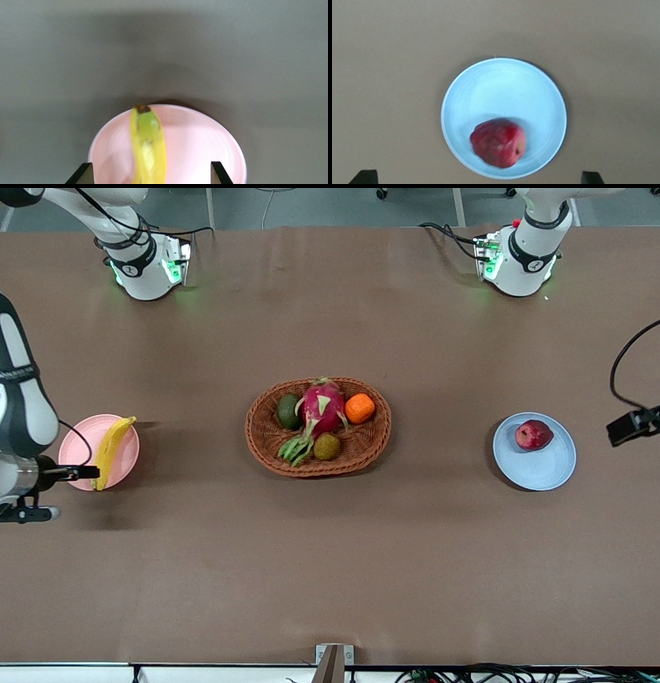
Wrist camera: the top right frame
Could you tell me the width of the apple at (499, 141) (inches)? Close to 3.1 inches.
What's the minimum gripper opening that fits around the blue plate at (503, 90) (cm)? It measures about 20.0 centimeters.
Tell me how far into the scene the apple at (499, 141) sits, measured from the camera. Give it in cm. That's 51.3 centimeters.
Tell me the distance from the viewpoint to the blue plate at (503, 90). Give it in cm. 55.5 centimeters from the camera.
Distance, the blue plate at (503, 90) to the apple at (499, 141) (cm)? Estimated: 8.5 centimeters.
